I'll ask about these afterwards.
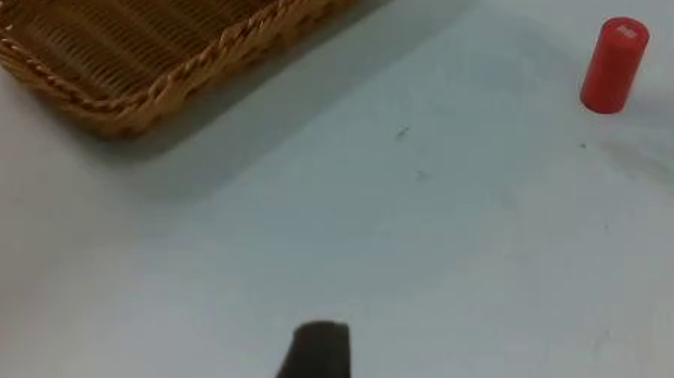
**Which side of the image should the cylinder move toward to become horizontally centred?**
left

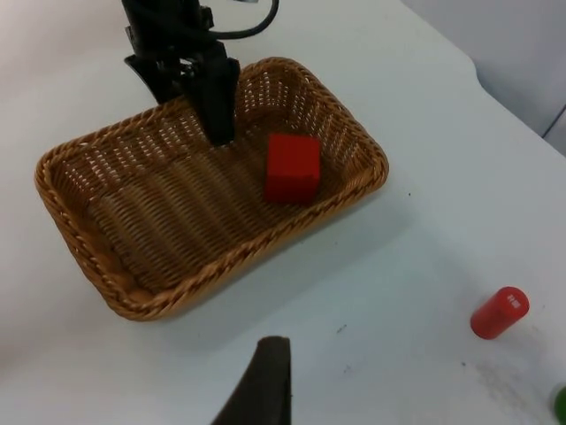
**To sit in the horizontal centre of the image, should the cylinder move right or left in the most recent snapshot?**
left

